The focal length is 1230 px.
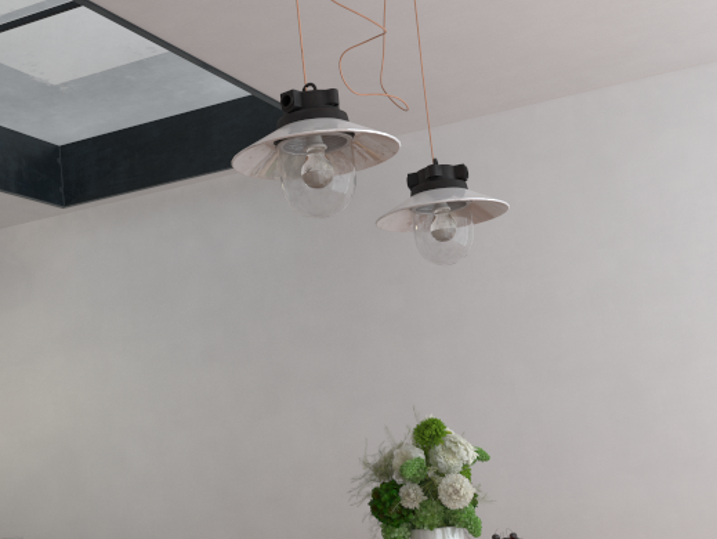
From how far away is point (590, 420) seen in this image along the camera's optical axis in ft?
16.1

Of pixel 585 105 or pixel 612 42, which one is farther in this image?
pixel 585 105

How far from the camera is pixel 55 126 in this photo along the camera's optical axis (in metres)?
5.66

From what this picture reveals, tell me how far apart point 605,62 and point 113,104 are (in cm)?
213

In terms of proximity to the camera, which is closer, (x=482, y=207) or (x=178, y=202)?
(x=482, y=207)

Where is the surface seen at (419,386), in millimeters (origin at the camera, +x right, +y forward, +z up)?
(256, 5212, -496)

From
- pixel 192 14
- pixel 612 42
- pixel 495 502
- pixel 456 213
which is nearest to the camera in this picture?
pixel 456 213

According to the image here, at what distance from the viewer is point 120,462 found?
18.9 feet

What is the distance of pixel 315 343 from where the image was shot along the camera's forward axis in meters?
5.43

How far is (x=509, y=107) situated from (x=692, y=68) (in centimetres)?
72

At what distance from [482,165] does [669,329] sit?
1028mm

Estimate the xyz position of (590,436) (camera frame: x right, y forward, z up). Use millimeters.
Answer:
(916, 4911, -662)

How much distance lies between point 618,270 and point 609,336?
264mm

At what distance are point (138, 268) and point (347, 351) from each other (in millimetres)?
1174

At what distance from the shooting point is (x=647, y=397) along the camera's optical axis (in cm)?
484

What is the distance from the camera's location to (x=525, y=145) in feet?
16.9

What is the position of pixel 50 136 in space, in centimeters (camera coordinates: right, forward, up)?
(-147, 579, 64)

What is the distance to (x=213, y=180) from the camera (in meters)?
5.73

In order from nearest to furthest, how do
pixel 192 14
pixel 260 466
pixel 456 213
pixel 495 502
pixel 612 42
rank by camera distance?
pixel 456 213 < pixel 192 14 < pixel 612 42 < pixel 495 502 < pixel 260 466

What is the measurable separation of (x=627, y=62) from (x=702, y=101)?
0.35 meters

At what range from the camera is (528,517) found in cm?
496

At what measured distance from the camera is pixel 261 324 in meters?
5.54

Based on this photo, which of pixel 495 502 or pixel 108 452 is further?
pixel 108 452
